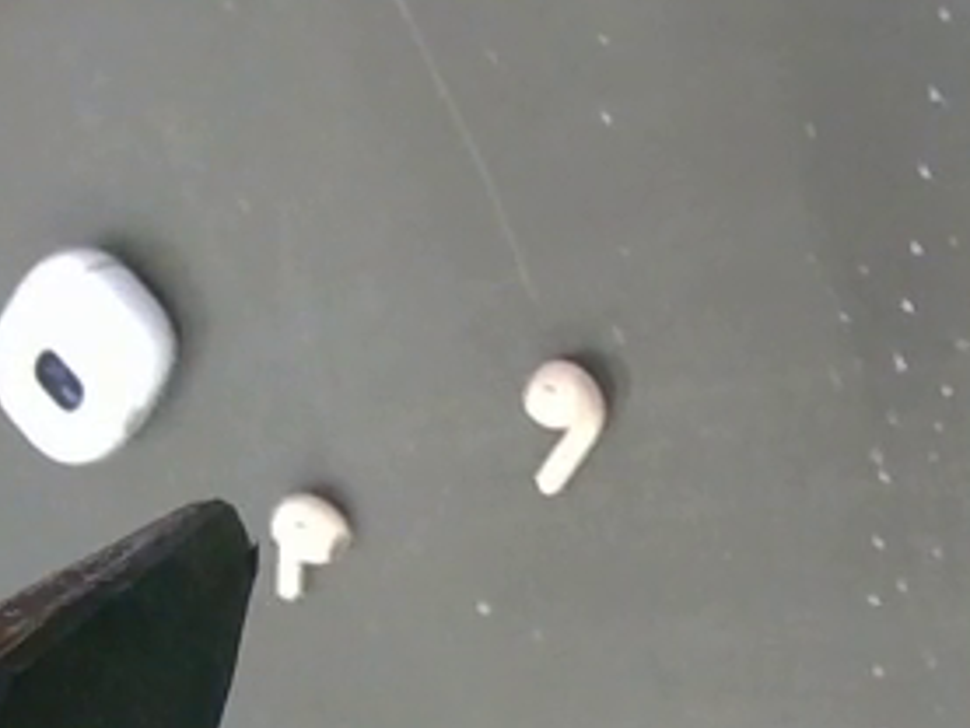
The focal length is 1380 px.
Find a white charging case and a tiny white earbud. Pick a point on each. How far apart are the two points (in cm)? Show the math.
White charging case: pixel (82, 348), depth ≈ 34.5 cm
Tiny white earbud: pixel (309, 530), depth ≈ 33.7 cm
Gap across the image ≈ 7.5 cm
Depth gap = 34.5 - 33.7 = 0.8 cm
Distance = √(gap across the image² + depth gap²) = √(7.5² + 0.8²) = 7.5 cm
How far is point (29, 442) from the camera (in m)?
0.389
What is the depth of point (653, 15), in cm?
29.2
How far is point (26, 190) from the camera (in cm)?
37.5
